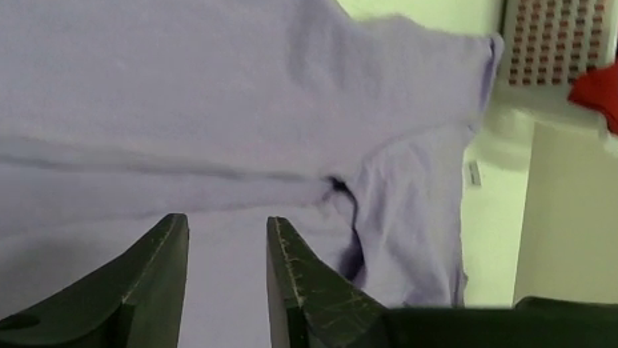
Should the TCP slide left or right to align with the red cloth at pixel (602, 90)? right
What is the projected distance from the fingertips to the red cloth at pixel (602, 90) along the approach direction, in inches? 9.1 inches
